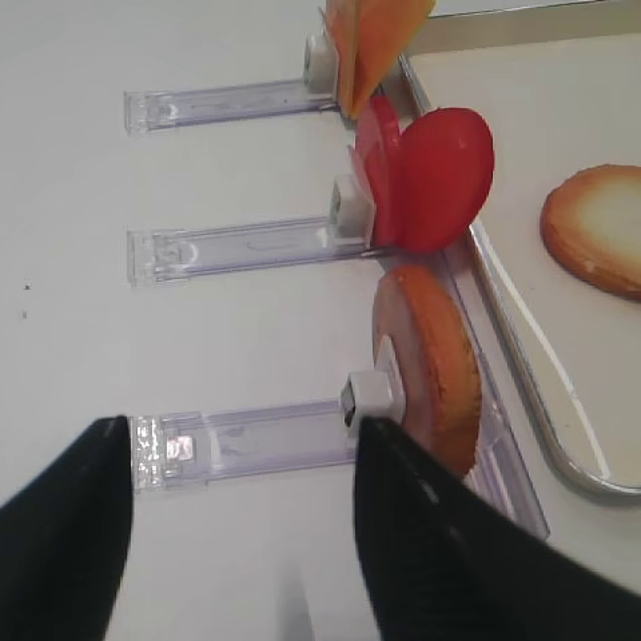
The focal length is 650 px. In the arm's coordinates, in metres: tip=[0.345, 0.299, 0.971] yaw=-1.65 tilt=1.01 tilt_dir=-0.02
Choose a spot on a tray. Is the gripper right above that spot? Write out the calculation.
Tray: at (558, 76)
Going straight down, the gripper lands at: (278, 627)
Error right in the image ≈ 0.204 m
Error up in the image ≈ 0.326 m
Image right, in the arm's axes = (cos(yaw), sin(yaw)) = (cos(-1.65), sin(-1.65)) = (-0.079, -0.997)
Image up, in the arm's axes = (-sin(yaw), cos(yaw)) = (0.997, -0.079)
Move = error right × image right + error up × image up = 0.204 × (-0.079, -0.997) + 0.326 × (0.997, -0.079) = (0.309, -0.229) m
New position = tip + move = (0.345, 0.299) + (0.309, -0.229) = (0.654, 0.070) m
Length of the move = √(0.309² + (-0.229)²) = 0.385 m
Lined up (within 0.02 m)? 0.385 ≥ 0.02, so no
